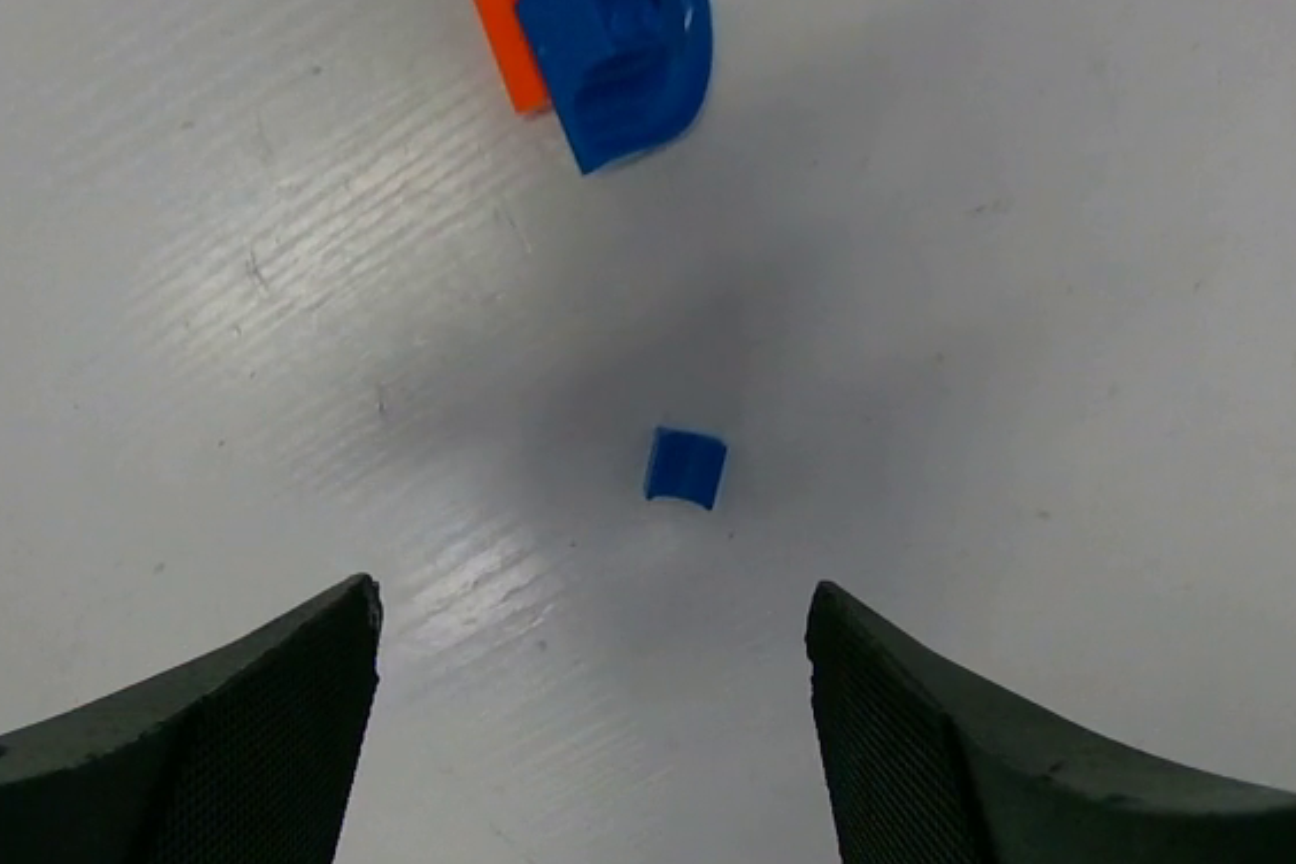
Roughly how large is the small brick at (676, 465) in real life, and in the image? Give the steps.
True size ≈ 1.7 cm
Edge pixels: (649, 461), (722, 474)
Apparent size = √((722 − 649)² + (474 − 461)²) = 74 px
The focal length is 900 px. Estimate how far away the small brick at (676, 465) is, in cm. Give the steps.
Depth = focal length × true size / apparent size = 900 × 1.7 / 74 = 20.7 cm
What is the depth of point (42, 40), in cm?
17.8
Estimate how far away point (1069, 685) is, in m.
0.239
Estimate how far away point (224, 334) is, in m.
0.196
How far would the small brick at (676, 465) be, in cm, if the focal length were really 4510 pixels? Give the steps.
Depth = focal length × true size / apparent size = 4510 × 1.7 / 74 = 103.6 cm
